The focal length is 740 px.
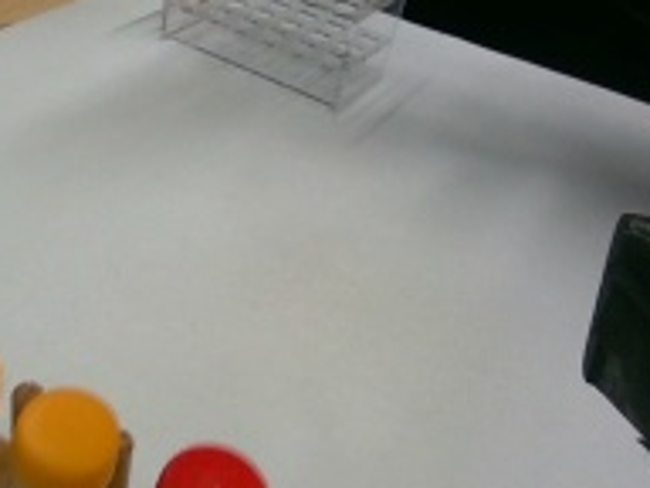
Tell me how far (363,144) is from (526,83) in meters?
0.19

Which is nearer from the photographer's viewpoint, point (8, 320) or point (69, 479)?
point (69, 479)

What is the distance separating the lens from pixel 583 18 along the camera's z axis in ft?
2.86

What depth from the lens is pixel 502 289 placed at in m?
0.41

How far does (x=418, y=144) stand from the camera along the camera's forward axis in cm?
50.9

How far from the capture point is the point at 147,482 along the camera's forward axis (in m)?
0.27

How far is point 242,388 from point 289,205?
0.448 feet

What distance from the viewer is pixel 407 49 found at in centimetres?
62.7

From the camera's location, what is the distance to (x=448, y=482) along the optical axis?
308 millimetres

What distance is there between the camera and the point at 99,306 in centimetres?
33.1

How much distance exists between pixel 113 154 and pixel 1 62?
5.30 inches

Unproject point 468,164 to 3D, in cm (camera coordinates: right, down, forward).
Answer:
(8.9, -5.2, 50.2)

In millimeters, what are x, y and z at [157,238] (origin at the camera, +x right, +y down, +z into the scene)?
(-87, -3, 376)

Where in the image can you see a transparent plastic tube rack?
(282, 15)

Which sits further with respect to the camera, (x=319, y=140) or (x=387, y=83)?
(x=387, y=83)

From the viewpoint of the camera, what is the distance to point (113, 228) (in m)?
0.37

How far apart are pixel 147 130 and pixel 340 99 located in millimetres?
149

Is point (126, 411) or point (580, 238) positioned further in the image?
point (580, 238)
